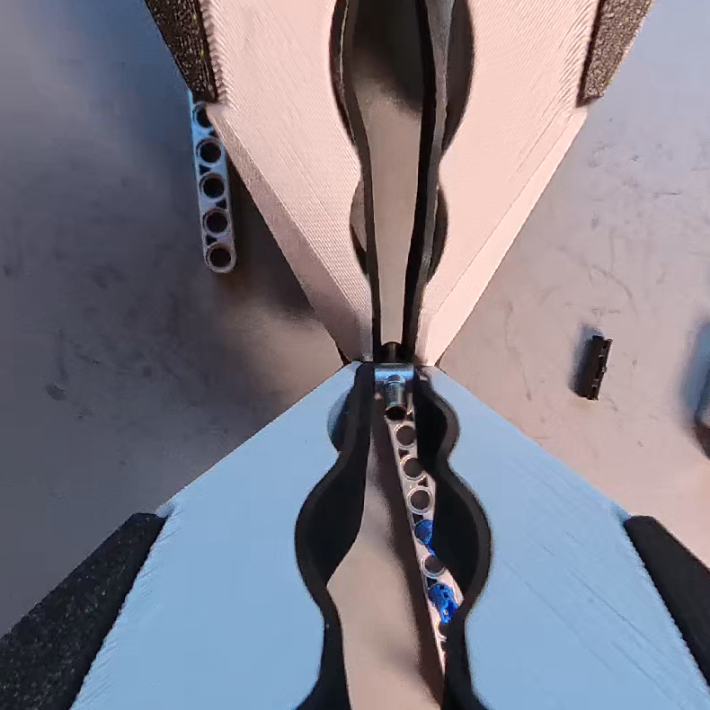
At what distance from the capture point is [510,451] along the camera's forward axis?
107mm

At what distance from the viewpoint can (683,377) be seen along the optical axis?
0.183 metres

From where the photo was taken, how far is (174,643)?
0.076 meters

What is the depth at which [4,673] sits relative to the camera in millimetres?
73

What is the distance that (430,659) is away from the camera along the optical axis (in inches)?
6.90
